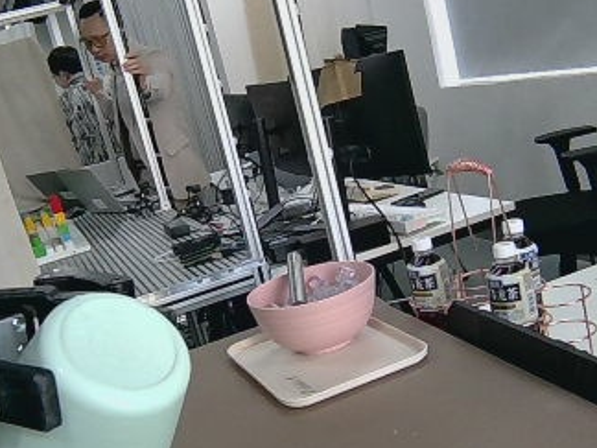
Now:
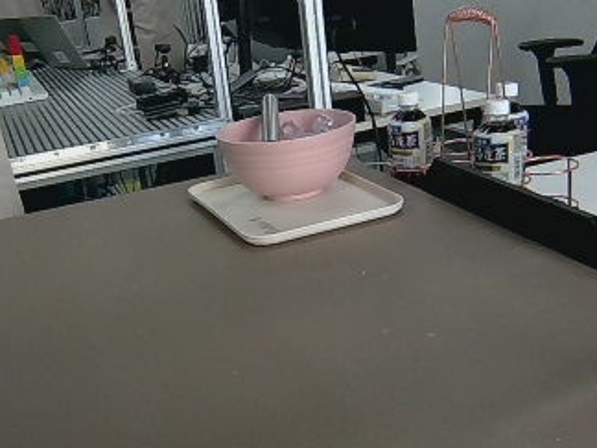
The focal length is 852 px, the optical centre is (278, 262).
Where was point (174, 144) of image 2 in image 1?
[213, 288]
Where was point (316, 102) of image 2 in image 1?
[337, 250]
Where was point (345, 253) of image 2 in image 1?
[377, 411]
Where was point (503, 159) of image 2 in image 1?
[517, 298]
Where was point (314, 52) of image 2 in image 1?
[328, 201]
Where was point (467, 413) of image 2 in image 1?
out of view
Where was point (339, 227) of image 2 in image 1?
[370, 382]
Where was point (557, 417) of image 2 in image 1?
out of view
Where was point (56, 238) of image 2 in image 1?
hidden
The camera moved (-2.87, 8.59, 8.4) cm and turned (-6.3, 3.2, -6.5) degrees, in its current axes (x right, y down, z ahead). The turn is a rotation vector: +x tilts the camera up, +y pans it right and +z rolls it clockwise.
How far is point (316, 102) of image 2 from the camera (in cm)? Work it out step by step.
In image 1: (337, 250)
Lens distortion: small
Without the rotation = (337, 250) rotated by (6.3, -3.2, 6.5) degrees = (296, 160)
Disparity in y = 160 - 102 = 58 px
Pixels from centre = 160 - 262 = -102 px
Depth = (focal length * move down - pixels from centre * move ahead) / disparity = (852 * 8.59 - (-102) * 8.4) / 58 = (7318.68 - (-856.8)) / 58 = 8175.48 / 58 = 141.0 cm
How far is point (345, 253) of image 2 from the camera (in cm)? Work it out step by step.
In image 1: (377, 411)
Lens distortion: small
Without the rotation = (377, 411) rotated by (6.3, -3.2, 6.5) degrees = (316, 323)
Disparity in y = 323 - 253 = 70 px
Pixels from centre = 323 - 262 = 61 px
Depth = (focal length * move down - pixels from centre * move ahead) / disparity = (852 * 8.59 - 61 * 8.4) / 70 = (7318.68 - 512.4) / 70 = 6806.28 / 70 = 97.2 cm
